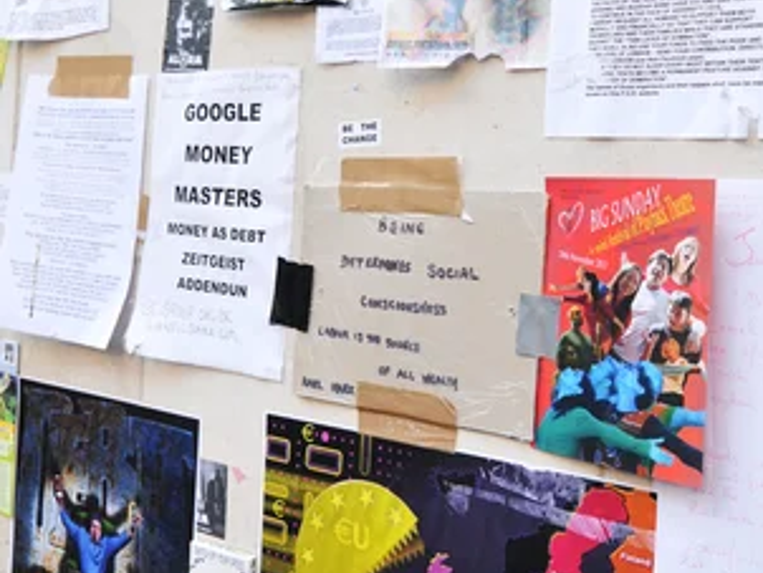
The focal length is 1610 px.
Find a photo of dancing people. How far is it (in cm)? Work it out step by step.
Location: (627, 326)
Edge pixels: (630, 180), (630, 473)
Size in pixels = 473 - 180 = 293 px
Physical size ≈ 23.1 cm
Distance = focal length × physical size / size in pixels = 1610 × 23.1 / 293 = 126.9 cm
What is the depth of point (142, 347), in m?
1.656
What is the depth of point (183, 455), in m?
1.625
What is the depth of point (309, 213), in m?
1.499
